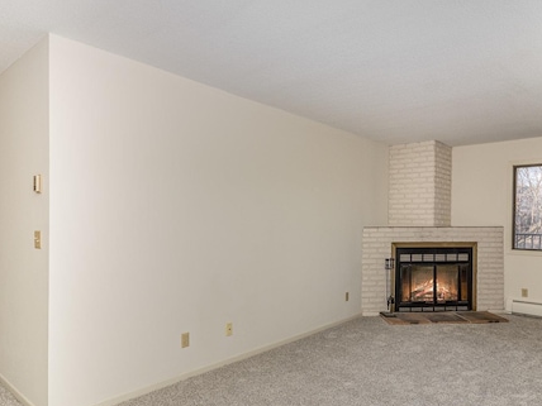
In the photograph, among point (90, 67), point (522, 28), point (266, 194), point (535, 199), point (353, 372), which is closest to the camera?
point (522, 28)

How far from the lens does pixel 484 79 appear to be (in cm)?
312

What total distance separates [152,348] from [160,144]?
151cm

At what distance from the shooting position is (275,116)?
4.15 m

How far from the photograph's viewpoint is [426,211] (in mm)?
5615

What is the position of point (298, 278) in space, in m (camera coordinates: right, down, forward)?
(0.30, 0.82, 4.38)

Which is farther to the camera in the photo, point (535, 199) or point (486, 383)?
point (535, 199)

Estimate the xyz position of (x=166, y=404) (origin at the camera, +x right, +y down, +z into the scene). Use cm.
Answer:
(-71, 137, 281)

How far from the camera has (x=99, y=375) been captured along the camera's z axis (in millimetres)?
2774

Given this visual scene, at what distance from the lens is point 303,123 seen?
177 inches

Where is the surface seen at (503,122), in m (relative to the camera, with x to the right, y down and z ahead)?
(2.59, -0.90, 4.47)

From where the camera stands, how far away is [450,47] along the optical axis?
2571 millimetres

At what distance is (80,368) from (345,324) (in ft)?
10.2

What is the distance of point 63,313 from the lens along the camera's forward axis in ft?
8.57

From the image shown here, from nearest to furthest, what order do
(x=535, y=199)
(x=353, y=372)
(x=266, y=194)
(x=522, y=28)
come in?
(x=522, y=28)
(x=353, y=372)
(x=266, y=194)
(x=535, y=199)

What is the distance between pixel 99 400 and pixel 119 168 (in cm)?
156

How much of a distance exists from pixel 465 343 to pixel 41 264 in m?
3.88

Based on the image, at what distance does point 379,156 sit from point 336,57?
3194 millimetres

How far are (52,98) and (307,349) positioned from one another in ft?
9.82

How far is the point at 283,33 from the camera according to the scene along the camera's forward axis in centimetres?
244

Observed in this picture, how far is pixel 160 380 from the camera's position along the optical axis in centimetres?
309

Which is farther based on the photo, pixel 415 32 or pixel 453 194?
pixel 453 194

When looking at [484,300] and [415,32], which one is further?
[484,300]
